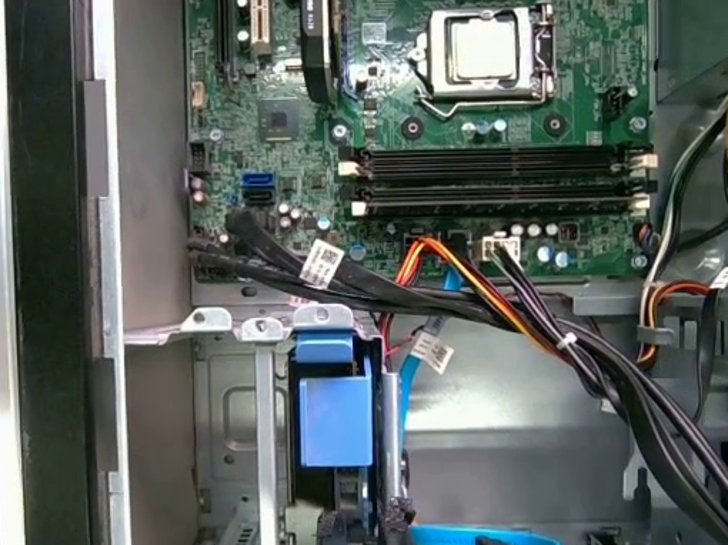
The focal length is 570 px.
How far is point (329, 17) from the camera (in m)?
0.233
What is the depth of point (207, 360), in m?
0.322
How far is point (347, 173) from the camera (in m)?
0.286
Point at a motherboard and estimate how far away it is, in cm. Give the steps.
Pixel: (378, 109)
Endpoints: (190, 121), (650, 121)
Size in pixels = 650 - 190 = 460 px
Actual size ≈ 24.4 cm
Depth = focal length * actual size / size in pixels = 570 * 24.4 / 460 = 30.2 cm
